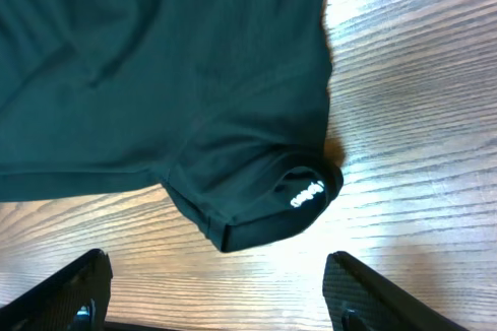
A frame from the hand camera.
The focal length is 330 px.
| the small white logo at <315, 188> lateral offset from jaws | 2.8 in to the right |
| offset from gripper axis to the fabric at <101, 78> | 4.0 in to the left, then 0.3 in up |
| fingertip plane to the small white logo at <315, 188> | 5.2 in |
